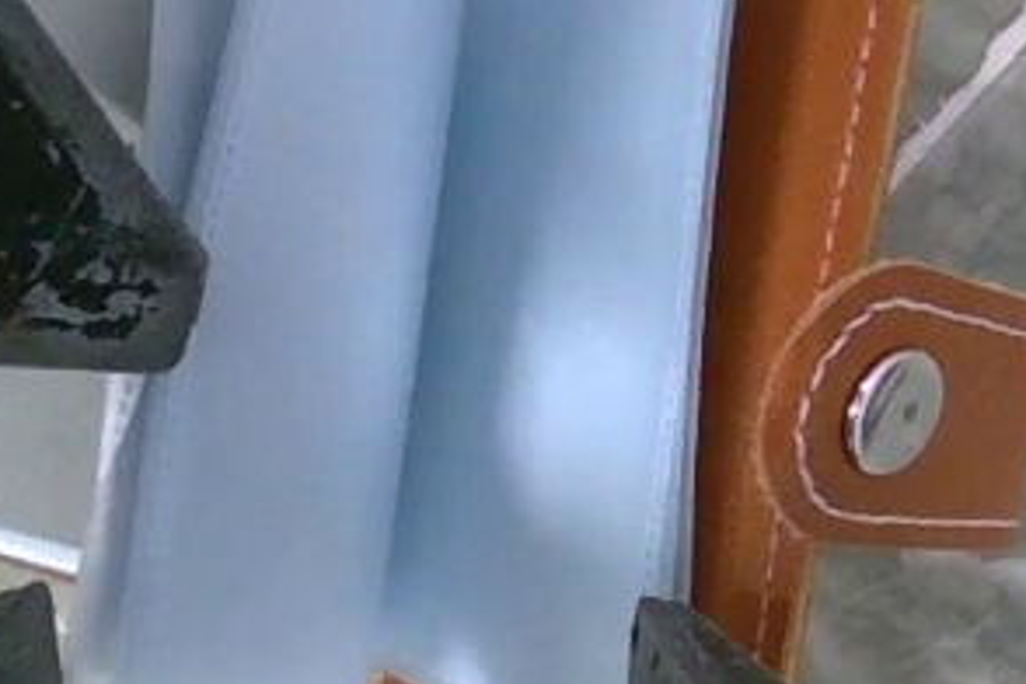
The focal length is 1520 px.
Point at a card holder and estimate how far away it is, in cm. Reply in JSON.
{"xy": [814, 315], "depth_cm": 13.6}
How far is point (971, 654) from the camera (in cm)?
16.8
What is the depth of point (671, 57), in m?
0.145
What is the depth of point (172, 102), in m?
0.146
